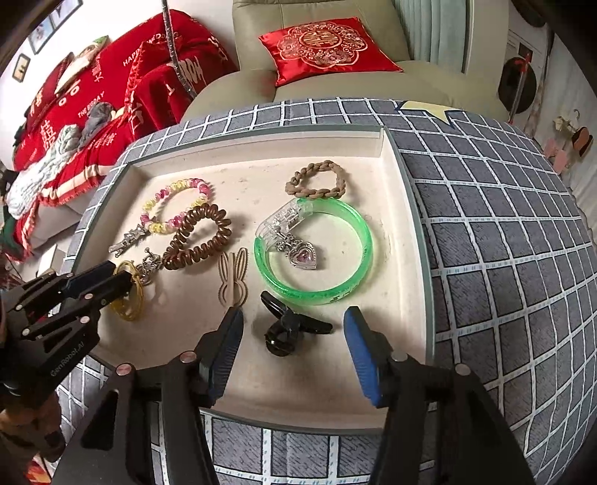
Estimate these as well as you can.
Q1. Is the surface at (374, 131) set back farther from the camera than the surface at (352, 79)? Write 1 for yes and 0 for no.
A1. 0

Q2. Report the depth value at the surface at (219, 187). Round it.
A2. Close to 20 centimetres.

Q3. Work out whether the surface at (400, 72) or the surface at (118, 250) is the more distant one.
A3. The surface at (400, 72) is further.

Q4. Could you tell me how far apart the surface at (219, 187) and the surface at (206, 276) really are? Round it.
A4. approx 9 centimetres

